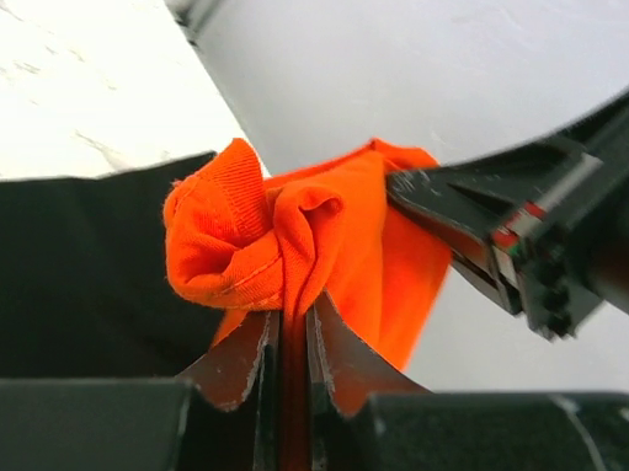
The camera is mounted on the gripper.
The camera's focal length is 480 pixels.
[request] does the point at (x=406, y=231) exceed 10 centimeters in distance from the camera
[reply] yes
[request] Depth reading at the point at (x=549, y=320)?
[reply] 20.0 centimeters
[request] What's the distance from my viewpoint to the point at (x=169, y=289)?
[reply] 27.0 centimeters
